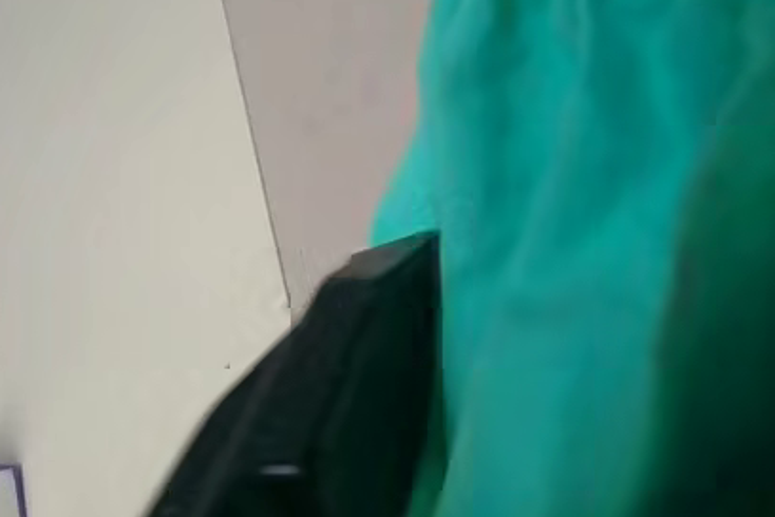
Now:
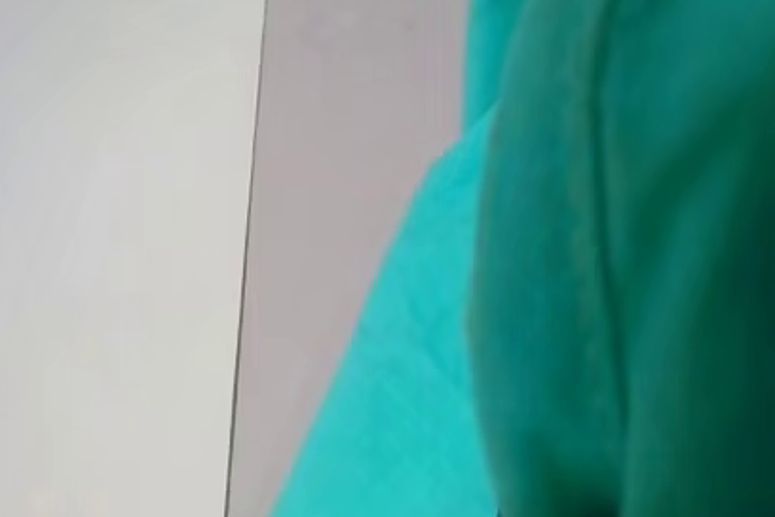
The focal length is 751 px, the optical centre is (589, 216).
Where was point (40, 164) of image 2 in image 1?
[94, 299]
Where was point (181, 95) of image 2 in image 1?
[192, 204]
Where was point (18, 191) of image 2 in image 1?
[83, 327]
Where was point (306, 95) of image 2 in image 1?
[297, 172]
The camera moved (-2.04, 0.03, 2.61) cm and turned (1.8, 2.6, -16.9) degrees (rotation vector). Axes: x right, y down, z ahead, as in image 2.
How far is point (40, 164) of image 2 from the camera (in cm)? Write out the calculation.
Match in image 1: (94, 299)
Lens distortion: small
Without the rotation = (94, 299) rotated by (-1.8, -2.6, 16.9) degrees = (37, 168)
Shift in y = 168 - 164 = 4 px, too small to triangulate
Depth ≈ 34.8 cm
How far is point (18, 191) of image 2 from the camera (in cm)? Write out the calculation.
Match in image 1: (83, 327)
Lens distortion: too large to triangulate
Depth ≈ 34.8 cm
